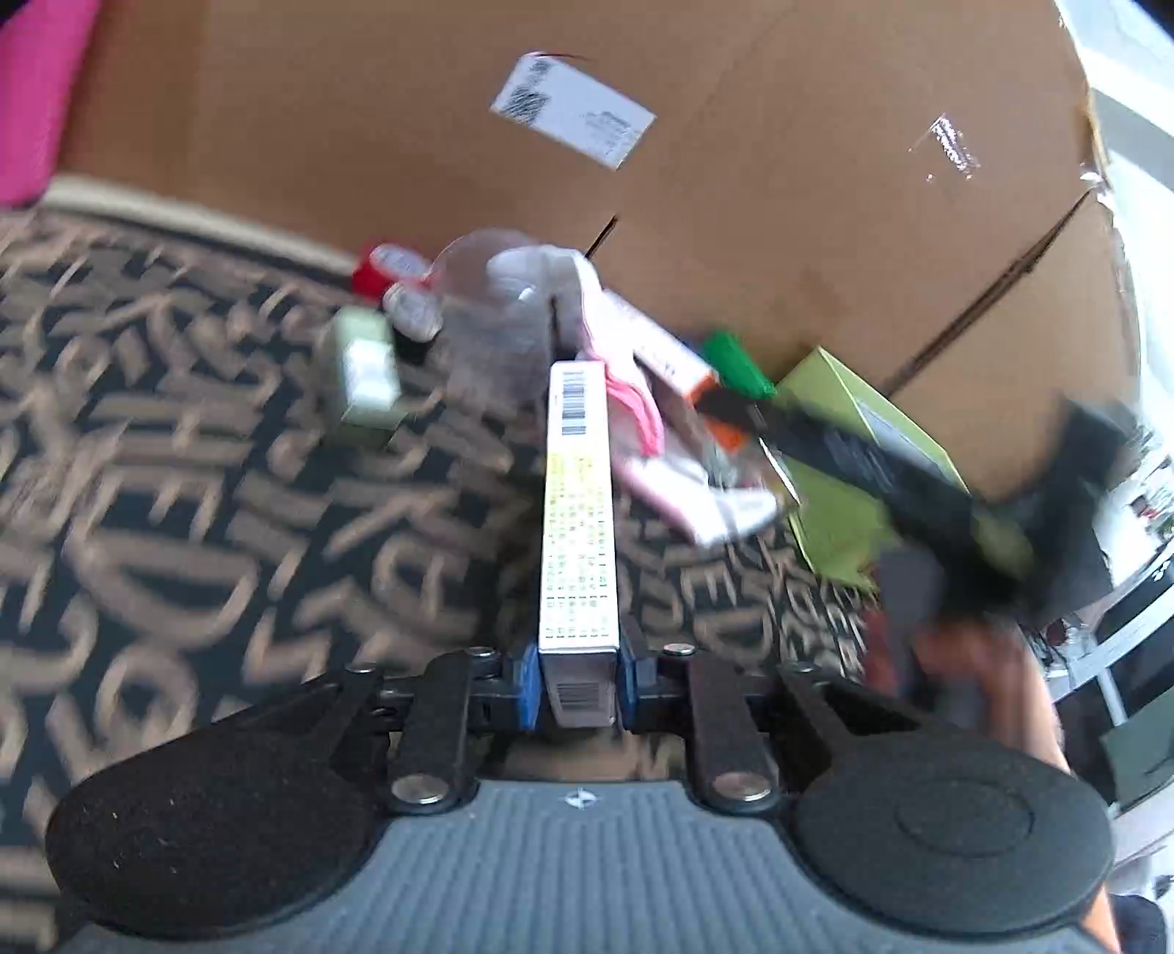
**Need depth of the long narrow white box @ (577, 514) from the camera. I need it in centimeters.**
14.5 centimeters

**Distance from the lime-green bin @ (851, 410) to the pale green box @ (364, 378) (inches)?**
12.4 inches

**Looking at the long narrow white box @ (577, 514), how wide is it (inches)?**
0.7 inches

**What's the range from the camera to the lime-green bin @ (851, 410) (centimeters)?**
34.9 centimeters

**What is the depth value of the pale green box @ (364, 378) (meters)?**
0.182 meters

